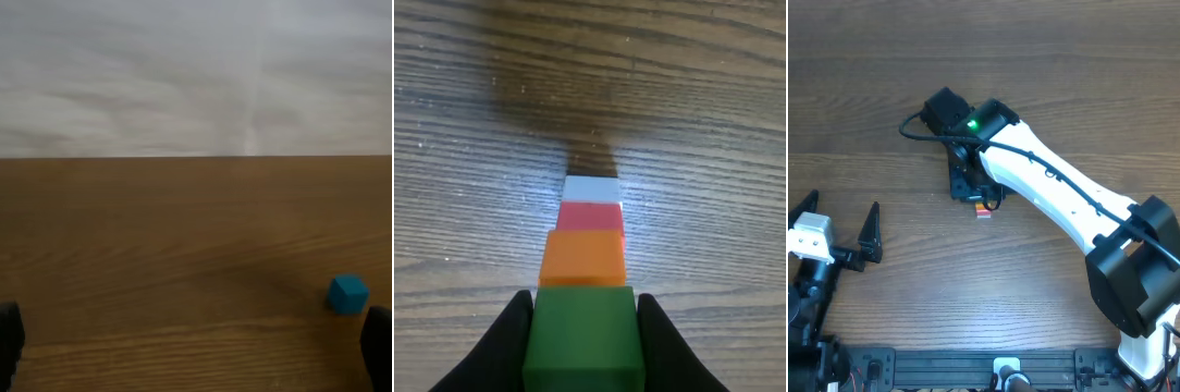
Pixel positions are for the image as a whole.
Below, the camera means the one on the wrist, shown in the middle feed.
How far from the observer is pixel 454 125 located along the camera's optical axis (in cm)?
16.4

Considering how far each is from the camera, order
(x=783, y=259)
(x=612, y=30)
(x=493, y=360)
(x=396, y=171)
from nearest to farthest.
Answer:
(x=493, y=360) < (x=612, y=30) < (x=396, y=171) < (x=783, y=259)

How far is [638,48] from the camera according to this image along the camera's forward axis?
0.15 metres

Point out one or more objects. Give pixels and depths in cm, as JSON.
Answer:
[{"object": "orange cube", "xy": [581, 259], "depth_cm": 10.1}, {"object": "pale cube", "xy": [590, 190], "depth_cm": 15.8}, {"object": "green cube", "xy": [584, 340], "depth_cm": 7.3}, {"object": "red cube", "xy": [590, 218], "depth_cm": 13.4}]

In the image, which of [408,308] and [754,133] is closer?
[754,133]

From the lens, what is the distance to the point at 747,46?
0.15 m

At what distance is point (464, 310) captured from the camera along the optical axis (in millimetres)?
210

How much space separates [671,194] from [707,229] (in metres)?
0.03

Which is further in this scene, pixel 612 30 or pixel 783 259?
pixel 783 259

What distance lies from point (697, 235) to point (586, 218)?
8.1 cm

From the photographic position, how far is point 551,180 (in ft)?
0.57

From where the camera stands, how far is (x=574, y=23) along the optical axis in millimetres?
146

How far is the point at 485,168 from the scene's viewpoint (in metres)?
0.17

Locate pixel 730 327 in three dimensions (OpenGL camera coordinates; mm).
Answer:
(86, -80, -215)

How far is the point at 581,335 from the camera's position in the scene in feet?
0.24

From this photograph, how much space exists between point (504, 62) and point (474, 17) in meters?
0.02

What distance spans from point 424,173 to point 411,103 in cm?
3.4

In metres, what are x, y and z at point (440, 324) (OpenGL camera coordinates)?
(-0.091, -0.078, -0.214)
